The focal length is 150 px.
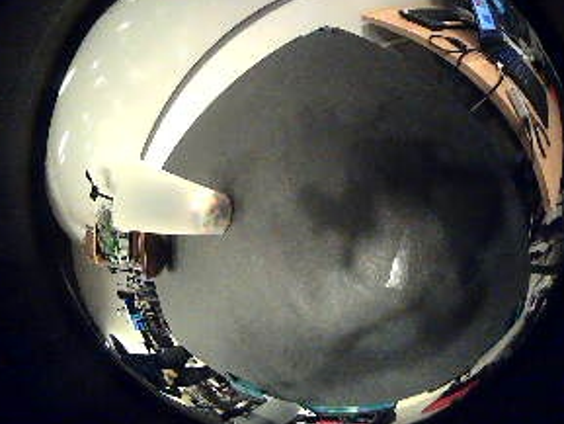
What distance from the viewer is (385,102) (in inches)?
5.00

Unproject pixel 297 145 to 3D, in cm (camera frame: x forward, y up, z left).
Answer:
(19.4, 9.3, -2.1)

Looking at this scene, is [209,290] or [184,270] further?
[184,270]

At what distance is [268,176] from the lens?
21.6cm

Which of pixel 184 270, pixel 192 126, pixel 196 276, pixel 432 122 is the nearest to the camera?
pixel 432 122

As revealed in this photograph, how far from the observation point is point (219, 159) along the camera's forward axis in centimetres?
30.7

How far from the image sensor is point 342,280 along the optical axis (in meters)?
0.151

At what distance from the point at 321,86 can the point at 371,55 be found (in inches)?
4.84

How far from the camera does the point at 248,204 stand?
23.1 centimetres

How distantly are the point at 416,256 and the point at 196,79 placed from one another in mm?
759

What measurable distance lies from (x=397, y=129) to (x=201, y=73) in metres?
0.648

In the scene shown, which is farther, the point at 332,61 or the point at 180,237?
the point at 180,237

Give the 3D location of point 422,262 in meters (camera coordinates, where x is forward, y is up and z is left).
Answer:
(0.108, -0.062, -0.135)

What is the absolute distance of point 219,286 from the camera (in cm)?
25.7

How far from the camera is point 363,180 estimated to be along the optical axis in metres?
0.144

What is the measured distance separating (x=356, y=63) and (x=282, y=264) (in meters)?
0.344

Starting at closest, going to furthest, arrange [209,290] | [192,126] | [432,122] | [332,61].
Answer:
[432,122] → [332,61] → [209,290] → [192,126]

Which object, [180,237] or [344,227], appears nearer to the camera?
[344,227]

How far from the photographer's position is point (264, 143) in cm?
23.1

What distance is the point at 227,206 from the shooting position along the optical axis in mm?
241

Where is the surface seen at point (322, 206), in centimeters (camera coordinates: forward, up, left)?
(16.9, 0.6, -4.7)

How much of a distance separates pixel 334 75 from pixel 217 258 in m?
0.389

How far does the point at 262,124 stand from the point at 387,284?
304mm
